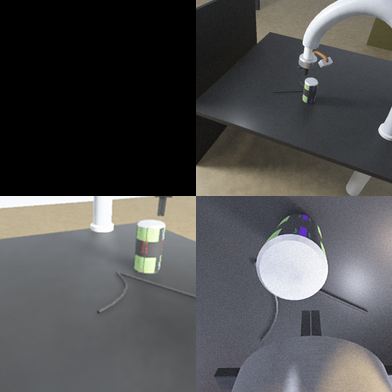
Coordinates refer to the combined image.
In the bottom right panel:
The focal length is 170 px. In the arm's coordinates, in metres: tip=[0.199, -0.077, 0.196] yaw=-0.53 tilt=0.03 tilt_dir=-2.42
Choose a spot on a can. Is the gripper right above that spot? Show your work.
Can: at (293, 259)
Going straight down, the gripper lands at: (310, 256)
Error right in the picture: about -0.014 m
Error up in the picture: about 0.042 m
Picture right, in the arm's axes = (cos(yaw), sin(yaw)) = (cos(-0.53), sin(-0.53)) = (0.863, -0.506)
Picture up, in the arm's axes = (-sin(yaw), cos(yaw)) = (0.506, 0.863)
Move = error right * picture right + error up * picture up = -0.014 * (0.863, -0.506) + 0.042 * (0.506, 0.863) = (0.009, 0.043) m
Goal = tip + move = (0.199, -0.077) + (0.009, 0.043) = (0.208, -0.034) m
Distance to move = sqrt(0.009^2 + 0.043^2) = 0.044 m
Lined up (within 0.02 m)? 0.044 >= 0.02, so no
